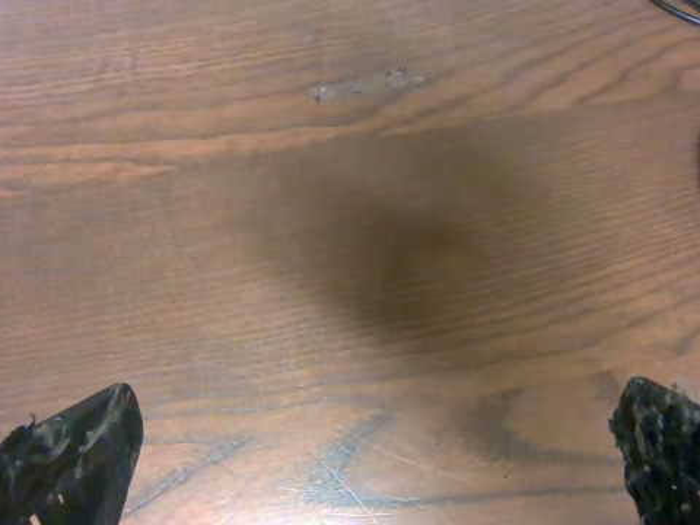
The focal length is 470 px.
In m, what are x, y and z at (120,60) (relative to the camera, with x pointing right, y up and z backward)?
(-0.171, 0.151, -0.358)

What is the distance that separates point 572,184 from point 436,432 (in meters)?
0.186

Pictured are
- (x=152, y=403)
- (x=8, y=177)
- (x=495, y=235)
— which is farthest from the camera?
(x=8, y=177)

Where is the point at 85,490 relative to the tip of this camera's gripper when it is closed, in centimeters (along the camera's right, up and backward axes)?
(-4.9, -0.5, 1.2)

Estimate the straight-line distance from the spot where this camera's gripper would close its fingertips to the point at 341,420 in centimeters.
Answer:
18.6

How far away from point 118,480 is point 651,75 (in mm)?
406

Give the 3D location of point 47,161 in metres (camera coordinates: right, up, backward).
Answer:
(-0.209, 0.070, -0.333)

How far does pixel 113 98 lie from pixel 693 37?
43.8 centimetres

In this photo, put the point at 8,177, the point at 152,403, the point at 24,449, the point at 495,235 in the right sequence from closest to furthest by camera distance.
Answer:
1. the point at 24,449
2. the point at 152,403
3. the point at 495,235
4. the point at 8,177

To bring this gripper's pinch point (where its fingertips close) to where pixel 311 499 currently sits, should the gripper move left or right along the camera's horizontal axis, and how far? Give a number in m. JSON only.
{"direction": "left", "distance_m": 0.025}

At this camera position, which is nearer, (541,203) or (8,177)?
(541,203)

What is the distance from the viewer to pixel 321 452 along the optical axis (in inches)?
10.51

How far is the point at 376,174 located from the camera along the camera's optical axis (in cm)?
32.0

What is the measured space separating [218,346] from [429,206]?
0.525ft

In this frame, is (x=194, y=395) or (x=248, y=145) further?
(x=248, y=145)

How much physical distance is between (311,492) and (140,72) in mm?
313

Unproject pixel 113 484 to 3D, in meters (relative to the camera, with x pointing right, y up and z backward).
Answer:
(-0.043, -0.040, -0.087)

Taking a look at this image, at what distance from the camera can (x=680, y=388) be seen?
10.60 inches

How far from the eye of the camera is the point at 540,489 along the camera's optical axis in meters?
0.256

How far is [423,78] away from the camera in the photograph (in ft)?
1.127

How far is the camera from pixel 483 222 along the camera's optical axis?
307mm

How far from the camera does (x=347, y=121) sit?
334 millimetres

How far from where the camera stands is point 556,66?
34.3 centimetres

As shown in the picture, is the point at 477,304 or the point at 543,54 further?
the point at 543,54

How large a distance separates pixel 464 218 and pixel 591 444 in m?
0.153

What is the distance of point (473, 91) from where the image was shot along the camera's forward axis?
0.339 metres

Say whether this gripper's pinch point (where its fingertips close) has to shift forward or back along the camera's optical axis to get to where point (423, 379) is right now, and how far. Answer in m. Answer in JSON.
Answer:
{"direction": "forward", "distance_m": 0.182}
